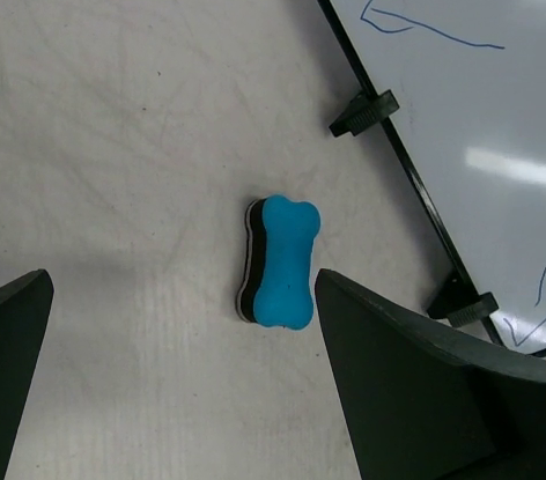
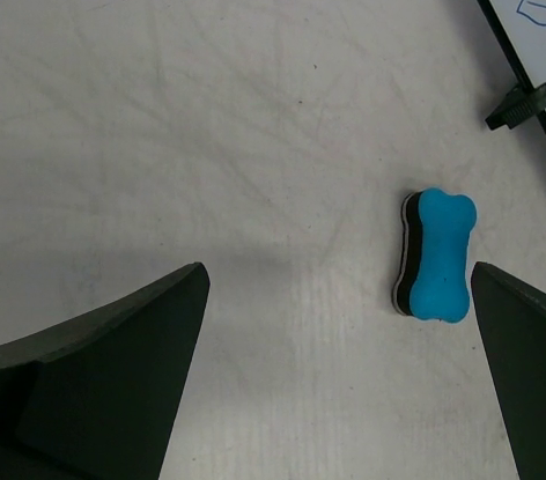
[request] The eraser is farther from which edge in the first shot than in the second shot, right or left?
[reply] Right.
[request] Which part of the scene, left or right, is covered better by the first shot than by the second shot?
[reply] Right.
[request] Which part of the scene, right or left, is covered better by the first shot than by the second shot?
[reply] Right.
